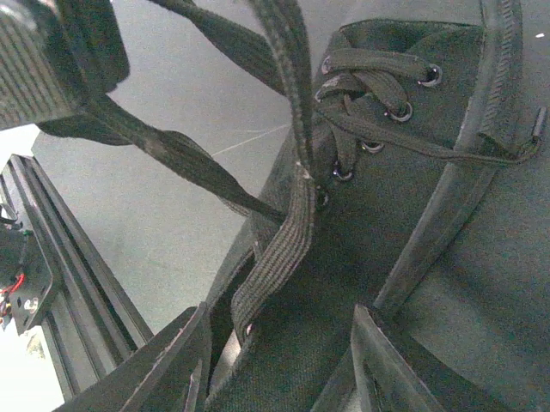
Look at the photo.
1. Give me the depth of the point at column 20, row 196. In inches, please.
18.4
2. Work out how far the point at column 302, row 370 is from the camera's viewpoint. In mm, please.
117
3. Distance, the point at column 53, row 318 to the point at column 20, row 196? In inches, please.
9.6
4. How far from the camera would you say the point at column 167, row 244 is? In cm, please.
25.2
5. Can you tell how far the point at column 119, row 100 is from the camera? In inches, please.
15.4
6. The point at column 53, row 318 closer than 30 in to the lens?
Yes.
